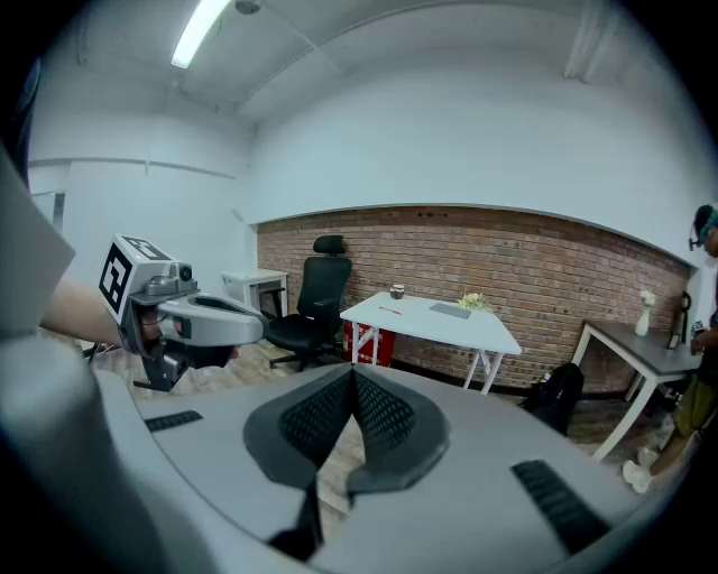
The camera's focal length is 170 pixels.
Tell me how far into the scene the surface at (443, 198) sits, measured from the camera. 101.4 cm.
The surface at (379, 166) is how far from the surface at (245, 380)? Somewhere around 208.3 cm.
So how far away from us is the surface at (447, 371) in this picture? It's about 126.6 cm away.
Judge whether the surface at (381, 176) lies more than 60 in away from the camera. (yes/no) No.
